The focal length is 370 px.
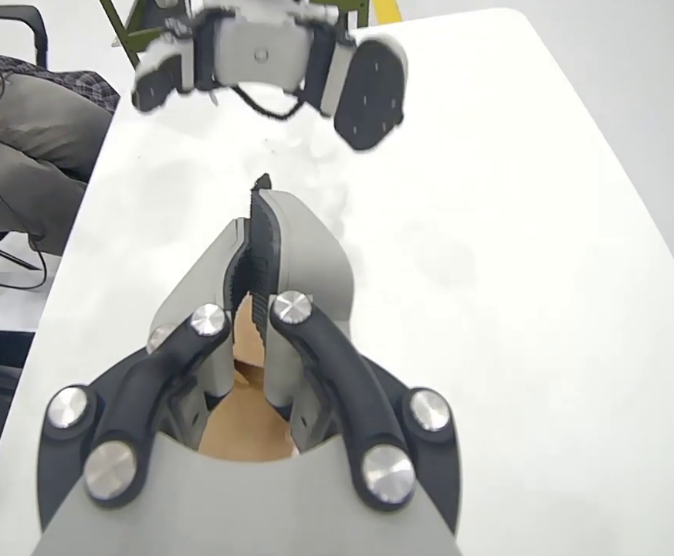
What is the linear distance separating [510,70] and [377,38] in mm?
368

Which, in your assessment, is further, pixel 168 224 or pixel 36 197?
pixel 36 197

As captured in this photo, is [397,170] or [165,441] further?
[397,170]

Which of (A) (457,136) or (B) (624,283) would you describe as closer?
(B) (624,283)

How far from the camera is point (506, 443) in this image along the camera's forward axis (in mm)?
304

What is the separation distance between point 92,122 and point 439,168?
659 millimetres

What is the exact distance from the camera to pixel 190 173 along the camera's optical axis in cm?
41.8

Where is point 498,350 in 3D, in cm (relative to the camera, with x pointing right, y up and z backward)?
(12.5, -5.7, -33.0)

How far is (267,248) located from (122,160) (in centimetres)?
45.1

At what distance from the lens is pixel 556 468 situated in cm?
29.8

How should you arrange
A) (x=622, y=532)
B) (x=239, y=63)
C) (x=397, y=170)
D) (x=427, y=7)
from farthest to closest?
(x=427, y=7) → (x=397, y=170) → (x=622, y=532) → (x=239, y=63)

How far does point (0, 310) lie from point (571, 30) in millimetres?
2027

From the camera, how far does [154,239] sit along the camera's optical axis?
0.39 m

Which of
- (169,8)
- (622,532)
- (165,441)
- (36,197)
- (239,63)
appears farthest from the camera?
(169,8)

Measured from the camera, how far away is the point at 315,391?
81 mm

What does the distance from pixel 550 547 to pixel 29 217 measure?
77.3 centimetres

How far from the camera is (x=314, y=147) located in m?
0.42

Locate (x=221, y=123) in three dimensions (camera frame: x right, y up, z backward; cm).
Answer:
(-15.3, 20.3, -44.7)

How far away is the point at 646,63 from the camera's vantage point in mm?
1322

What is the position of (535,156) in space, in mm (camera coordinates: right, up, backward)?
(202, 125, -400)

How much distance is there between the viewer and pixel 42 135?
0.56m

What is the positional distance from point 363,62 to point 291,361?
157 millimetres

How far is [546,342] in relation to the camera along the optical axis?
0.33 meters
